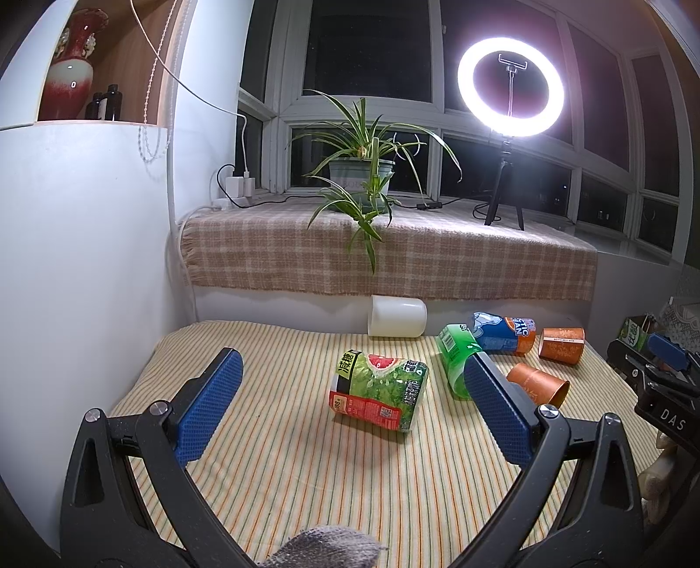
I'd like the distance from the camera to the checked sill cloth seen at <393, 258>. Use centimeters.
46.4 cm
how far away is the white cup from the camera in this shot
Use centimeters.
44.2 cm
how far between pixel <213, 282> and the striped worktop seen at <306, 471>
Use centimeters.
39.9 cm
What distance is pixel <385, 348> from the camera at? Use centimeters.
44.1 cm
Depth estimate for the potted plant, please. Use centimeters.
52.4 cm
